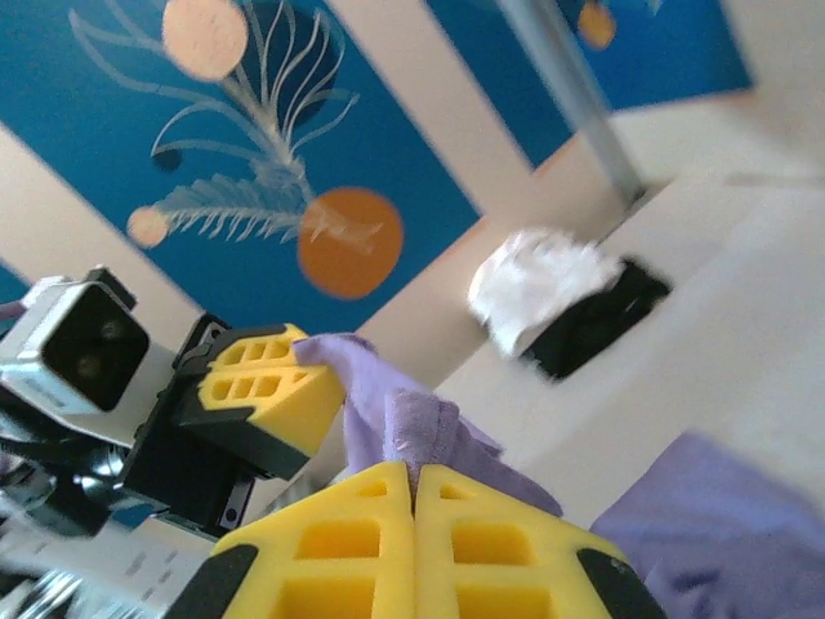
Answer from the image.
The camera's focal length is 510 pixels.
Considering only the image's vertical axis, the way the black garment at <606, 315> lies from the cloth at <726, 544> is up.
Distance to the camera of the cloth at <726, 544>, compared with the black garment at <606, 315>: closer.
